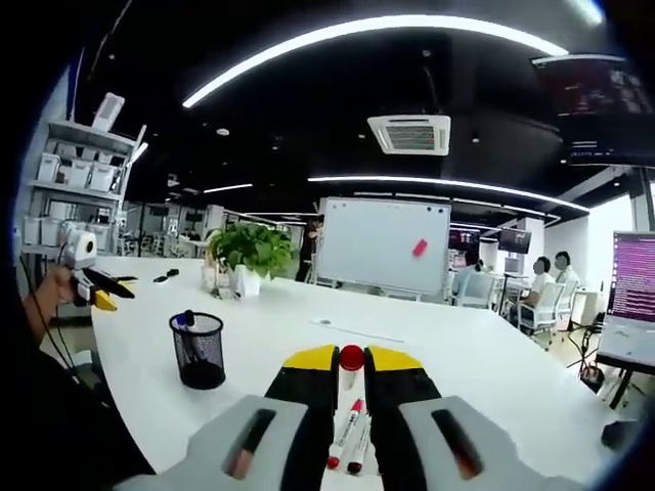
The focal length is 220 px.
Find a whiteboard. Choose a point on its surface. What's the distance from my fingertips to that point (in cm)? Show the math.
Where the fingertips would meet: pixel (361, 338), depth ≈ 12.8 cm
Whiteboard: pixel (372, 235), depth ≈ 148.7 cm
Ahead = object depth − fingertip depth = 148.7 − 12.8 = 135.9 cm
Right of the fingertips ≈ 18.7 cm
Down from the fingertips ≈ -15.4 cm
Total distance = √(ahead² + right² + down²) = √(135.9² + 18.7² + (-15.4)²) = 138.0 cm
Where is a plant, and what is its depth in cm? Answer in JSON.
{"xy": [253, 246], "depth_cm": 76.4}
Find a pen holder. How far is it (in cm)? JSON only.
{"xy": [197, 329], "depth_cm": 22.3}
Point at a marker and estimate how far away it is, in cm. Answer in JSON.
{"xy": [355, 411], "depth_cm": 23.6}
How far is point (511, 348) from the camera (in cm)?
44.1
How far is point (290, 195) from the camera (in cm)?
537.4
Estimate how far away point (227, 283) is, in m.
0.850
